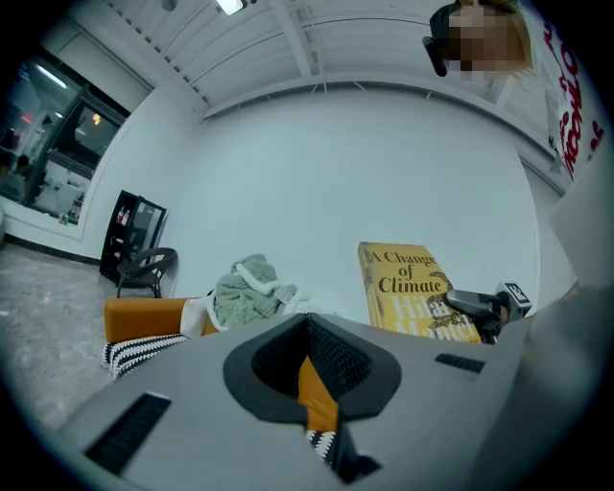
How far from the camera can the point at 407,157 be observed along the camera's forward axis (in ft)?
2.327

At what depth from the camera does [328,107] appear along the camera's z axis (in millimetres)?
1011

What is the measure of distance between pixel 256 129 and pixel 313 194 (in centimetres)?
105.9

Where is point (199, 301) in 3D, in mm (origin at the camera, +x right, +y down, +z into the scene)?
(-545, 322, 628)

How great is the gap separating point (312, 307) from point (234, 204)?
906 millimetres

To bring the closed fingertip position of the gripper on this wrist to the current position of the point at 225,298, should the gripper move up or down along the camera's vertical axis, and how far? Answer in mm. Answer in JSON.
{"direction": "down", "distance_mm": 190}

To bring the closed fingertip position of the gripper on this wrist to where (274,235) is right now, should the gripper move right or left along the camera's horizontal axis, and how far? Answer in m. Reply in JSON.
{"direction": "left", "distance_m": 0.174}

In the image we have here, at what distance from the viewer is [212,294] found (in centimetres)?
58.7

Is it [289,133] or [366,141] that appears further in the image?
[289,133]

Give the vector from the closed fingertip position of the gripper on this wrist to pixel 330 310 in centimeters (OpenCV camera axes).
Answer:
(9.6, 21.6, 40.8)

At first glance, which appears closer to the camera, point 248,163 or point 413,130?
point 413,130

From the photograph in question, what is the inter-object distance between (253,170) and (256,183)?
6.05 inches

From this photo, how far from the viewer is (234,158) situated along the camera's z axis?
1.175m

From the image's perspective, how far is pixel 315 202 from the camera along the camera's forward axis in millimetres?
811

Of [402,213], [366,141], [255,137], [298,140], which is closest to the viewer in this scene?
[402,213]

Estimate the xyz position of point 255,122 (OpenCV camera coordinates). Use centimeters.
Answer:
(-51.3, -128.0, 126.4)

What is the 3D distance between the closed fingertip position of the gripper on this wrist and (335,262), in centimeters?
60.8

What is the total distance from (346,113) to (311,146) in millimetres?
472

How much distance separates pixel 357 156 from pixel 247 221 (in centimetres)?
82.2

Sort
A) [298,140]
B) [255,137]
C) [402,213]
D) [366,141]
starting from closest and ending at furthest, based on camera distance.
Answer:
[402,213], [366,141], [298,140], [255,137]

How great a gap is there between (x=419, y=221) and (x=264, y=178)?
1.008 m

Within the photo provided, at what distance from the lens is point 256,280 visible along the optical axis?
568 mm

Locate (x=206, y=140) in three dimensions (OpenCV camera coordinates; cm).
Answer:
(-133.8, -138.9, 154.5)

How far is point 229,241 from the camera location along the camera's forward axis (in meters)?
0.935

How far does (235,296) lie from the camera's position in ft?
1.769

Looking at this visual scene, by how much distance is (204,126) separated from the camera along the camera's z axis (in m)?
1.787

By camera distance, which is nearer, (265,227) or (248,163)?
(265,227)
